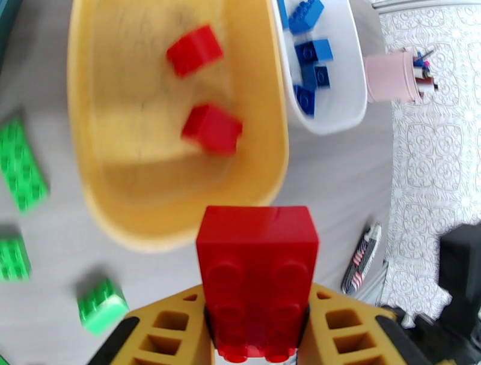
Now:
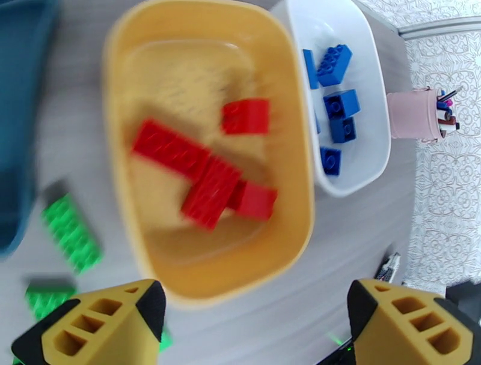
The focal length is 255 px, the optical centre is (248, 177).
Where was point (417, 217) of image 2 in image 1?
[396, 190]
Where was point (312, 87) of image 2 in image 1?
[283, 28]
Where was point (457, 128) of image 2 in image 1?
[435, 89]
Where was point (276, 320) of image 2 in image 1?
hidden
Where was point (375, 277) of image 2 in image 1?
[357, 247]
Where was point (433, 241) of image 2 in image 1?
[414, 215]
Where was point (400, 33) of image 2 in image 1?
[374, 7]
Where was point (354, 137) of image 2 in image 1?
[328, 86]
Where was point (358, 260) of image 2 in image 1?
[338, 227]
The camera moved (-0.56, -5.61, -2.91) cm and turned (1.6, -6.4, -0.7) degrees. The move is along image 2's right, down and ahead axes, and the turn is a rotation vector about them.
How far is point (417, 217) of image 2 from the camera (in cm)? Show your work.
In image 1: (396, 190)
Lens distortion: too large to triangulate
Depth by eye: about 59.5 cm
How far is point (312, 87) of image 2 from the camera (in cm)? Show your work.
In image 1: (283, 28)
Lens distortion: too large to triangulate
Depth by eye: about 27.0 cm
